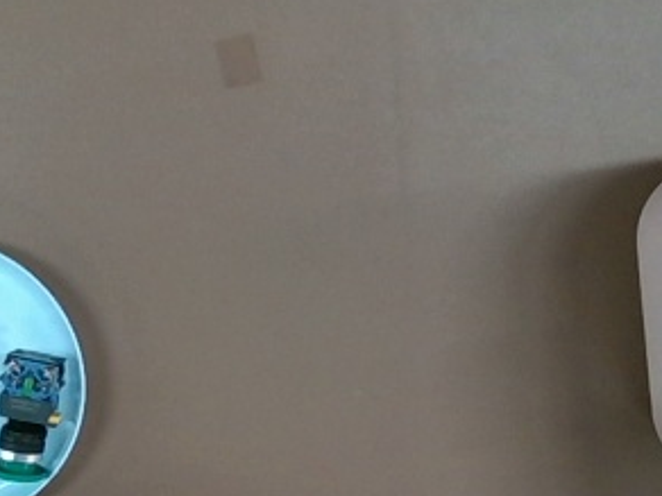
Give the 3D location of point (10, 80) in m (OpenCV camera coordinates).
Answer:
(-0.199, -0.104, 0.537)

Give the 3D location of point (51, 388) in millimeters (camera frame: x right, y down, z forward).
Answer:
(-171, 86, 519)

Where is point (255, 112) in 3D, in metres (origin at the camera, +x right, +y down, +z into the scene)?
(-0.048, -0.083, 0.551)

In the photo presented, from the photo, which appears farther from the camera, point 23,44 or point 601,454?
point 601,454

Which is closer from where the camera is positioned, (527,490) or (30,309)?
(30,309)

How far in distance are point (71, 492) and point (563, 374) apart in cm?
32.7

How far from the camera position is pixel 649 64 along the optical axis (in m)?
0.570

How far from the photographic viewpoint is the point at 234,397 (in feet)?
1.826

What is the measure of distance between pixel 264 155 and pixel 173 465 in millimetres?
207

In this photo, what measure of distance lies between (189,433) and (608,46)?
0.355 metres

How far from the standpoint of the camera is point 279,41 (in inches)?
21.68

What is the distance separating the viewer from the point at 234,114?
550 millimetres

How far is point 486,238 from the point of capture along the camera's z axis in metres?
0.566

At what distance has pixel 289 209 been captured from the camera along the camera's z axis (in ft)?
1.821

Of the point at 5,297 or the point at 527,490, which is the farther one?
the point at 527,490

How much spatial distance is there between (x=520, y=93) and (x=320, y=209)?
0.463 feet

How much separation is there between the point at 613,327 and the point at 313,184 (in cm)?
21.1

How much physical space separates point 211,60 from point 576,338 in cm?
28.9

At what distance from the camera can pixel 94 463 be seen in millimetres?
551

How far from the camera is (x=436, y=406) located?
1.863 feet

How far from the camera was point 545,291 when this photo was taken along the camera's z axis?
1.873 feet
